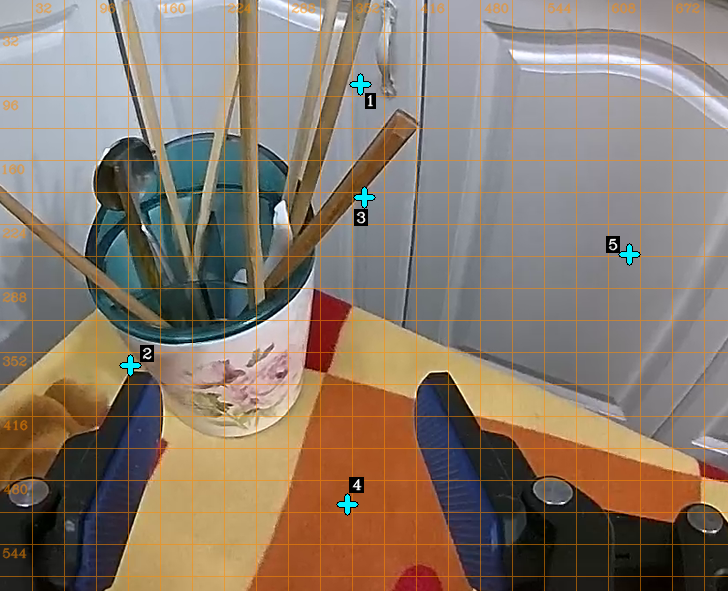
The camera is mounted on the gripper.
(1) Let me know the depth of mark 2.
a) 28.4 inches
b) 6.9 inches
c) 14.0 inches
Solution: c
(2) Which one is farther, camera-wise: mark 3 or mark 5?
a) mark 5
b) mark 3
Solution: b
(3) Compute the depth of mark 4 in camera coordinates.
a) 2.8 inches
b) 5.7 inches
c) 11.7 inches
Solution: c
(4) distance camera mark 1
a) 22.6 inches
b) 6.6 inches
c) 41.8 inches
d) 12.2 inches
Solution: a
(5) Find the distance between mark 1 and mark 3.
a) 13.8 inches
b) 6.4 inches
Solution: b
